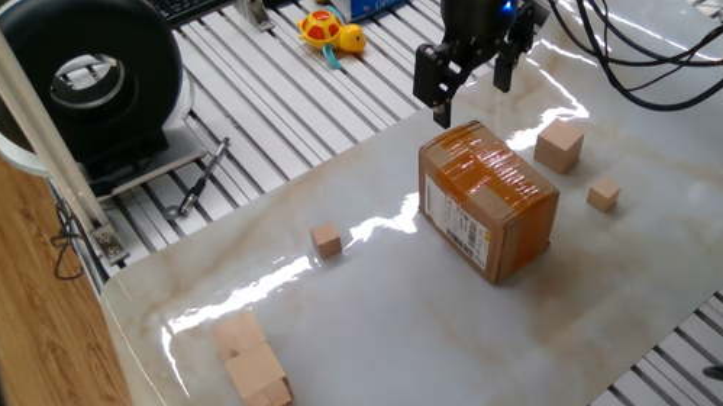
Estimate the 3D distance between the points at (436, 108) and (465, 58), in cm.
6.2
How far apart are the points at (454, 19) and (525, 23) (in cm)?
10.3
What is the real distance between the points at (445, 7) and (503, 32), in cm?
7.9
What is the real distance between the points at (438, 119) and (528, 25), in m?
0.136
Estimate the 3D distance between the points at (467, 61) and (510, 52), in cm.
6.5
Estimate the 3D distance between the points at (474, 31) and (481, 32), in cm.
0.7
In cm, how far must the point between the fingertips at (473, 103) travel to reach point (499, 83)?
4.2
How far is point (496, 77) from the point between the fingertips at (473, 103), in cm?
4.4
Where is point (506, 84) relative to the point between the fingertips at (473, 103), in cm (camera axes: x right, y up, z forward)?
3.7, 2.2, 0.6
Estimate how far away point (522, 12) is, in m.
0.690
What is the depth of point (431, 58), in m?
0.634
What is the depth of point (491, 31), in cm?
62.9
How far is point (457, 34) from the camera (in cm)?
63.8
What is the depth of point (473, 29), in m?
0.626
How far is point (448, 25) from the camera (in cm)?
63.8
